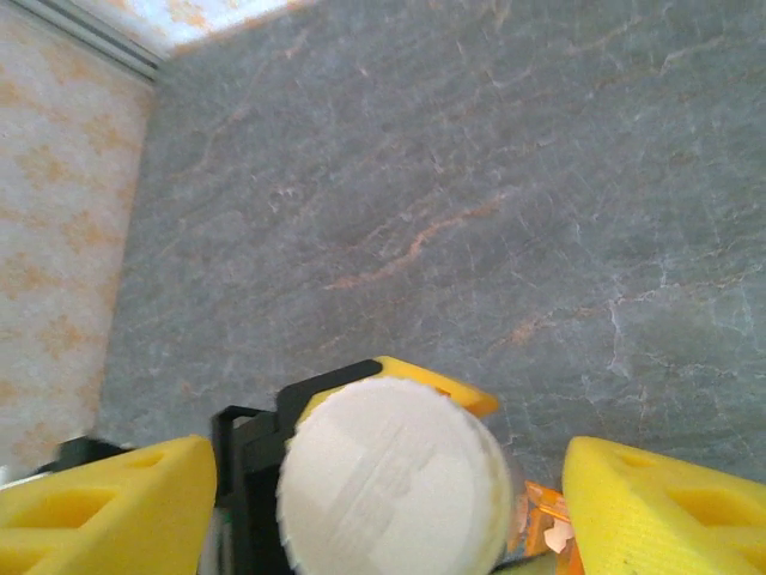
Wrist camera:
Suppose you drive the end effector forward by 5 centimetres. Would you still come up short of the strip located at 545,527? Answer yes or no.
Yes

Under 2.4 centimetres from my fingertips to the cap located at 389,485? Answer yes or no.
Yes

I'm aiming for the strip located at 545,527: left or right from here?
Right

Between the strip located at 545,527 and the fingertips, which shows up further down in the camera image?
The strip located at 545,527

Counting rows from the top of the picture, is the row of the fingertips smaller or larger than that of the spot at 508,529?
Smaller

